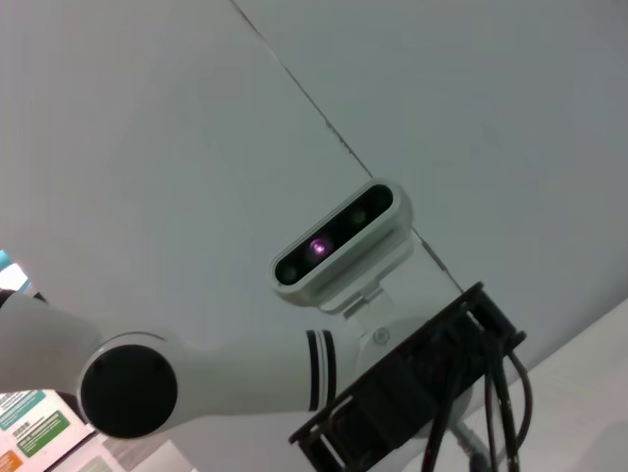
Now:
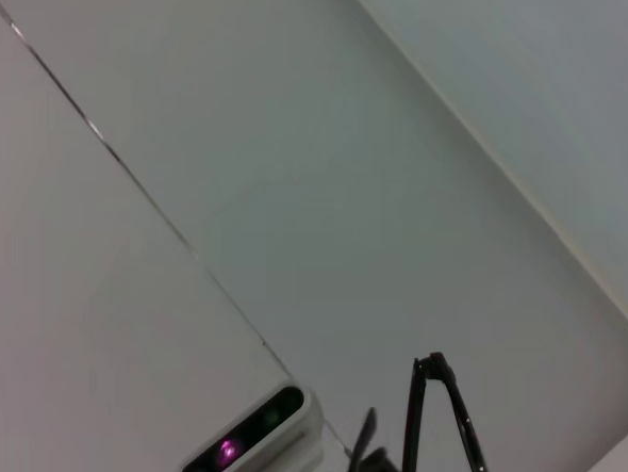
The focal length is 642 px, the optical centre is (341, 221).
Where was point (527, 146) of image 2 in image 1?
out of view
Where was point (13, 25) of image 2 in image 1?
out of view
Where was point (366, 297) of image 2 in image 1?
[446, 88]
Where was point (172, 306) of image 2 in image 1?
[246, 98]
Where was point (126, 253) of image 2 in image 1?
[195, 41]
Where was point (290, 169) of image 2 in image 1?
out of view
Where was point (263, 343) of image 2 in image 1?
[339, 136]
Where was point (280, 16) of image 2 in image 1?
out of view
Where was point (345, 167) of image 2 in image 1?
out of view
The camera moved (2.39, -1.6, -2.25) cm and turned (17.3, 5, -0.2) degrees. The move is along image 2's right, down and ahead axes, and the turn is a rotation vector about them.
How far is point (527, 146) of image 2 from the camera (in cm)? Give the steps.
In image 1: out of view, so can't triangulate
Estimated depth ≈ 72.9 cm
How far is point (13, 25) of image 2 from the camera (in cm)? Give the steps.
In image 1: out of view, so can't triangulate
Estimated depth ≈ 72.8 cm
